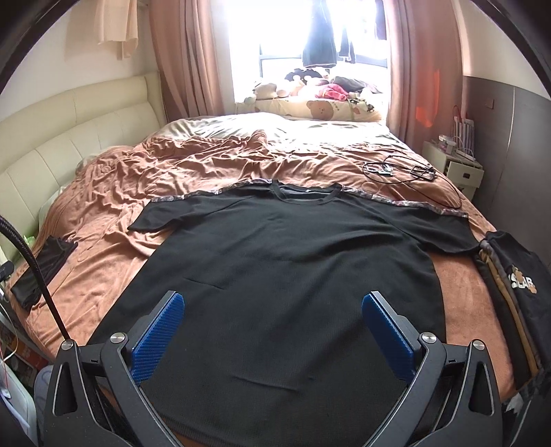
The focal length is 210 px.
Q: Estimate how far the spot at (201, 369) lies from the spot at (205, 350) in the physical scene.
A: 3.1 cm.
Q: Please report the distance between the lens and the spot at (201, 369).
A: 24.7 cm.
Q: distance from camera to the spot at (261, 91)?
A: 142.1 cm.
